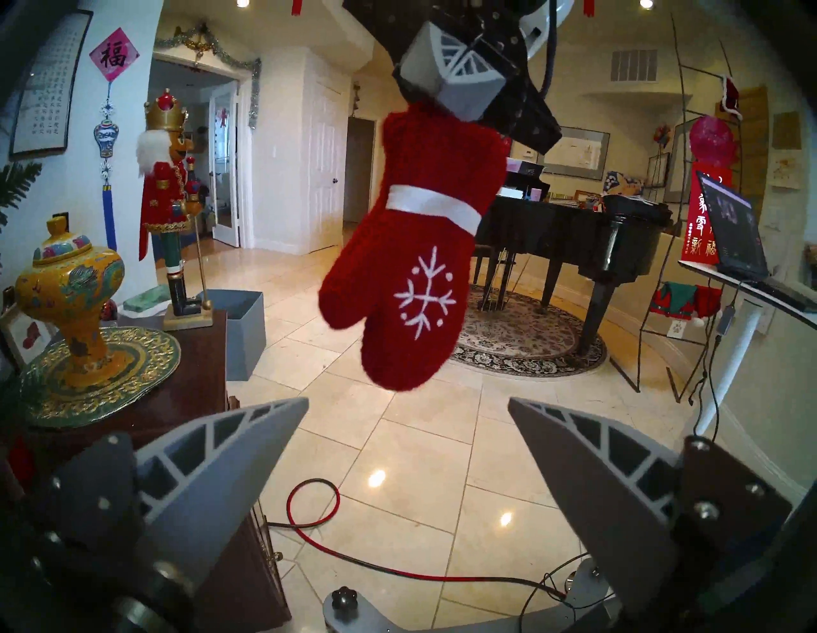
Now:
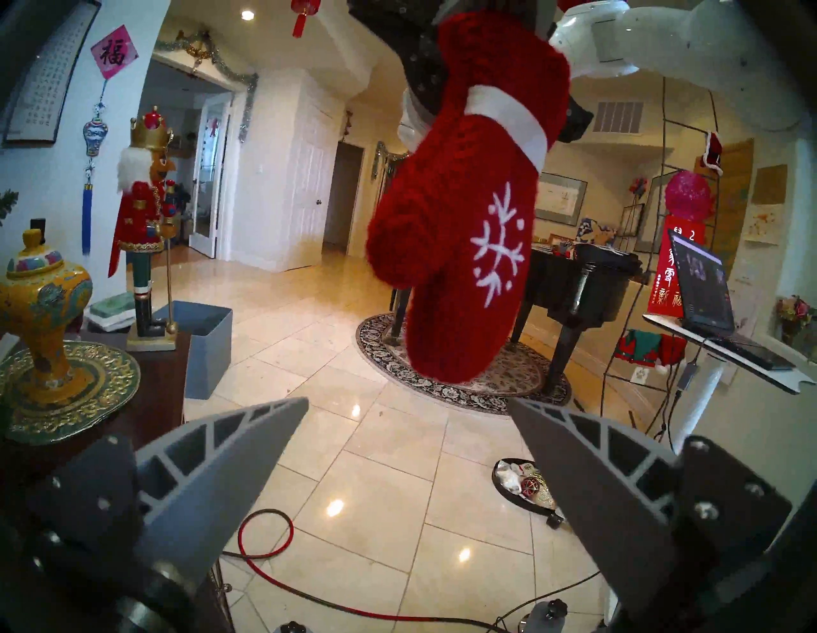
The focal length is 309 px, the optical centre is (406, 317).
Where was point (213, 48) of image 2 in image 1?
[213, 38]
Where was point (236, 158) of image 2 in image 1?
[249, 146]
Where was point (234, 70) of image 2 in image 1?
[237, 57]
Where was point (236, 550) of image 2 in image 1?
[285, 521]
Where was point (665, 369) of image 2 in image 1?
[702, 321]
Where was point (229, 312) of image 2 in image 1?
[259, 296]
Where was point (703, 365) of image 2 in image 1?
[740, 312]
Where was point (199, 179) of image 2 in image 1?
[215, 171]
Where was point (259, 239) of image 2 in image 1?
[281, 224]
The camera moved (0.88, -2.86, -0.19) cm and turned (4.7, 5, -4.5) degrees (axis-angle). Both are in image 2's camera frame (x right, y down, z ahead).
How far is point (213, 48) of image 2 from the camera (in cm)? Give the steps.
Same point in image 1: (213, 38)
Lens distortion: too large to triangulate
Depth ~ 234.9 cm
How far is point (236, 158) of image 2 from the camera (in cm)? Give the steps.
Same point in image 1: (249, 146)
Lens distortion: too large to triangulate
Depth ~ 321.9 cm
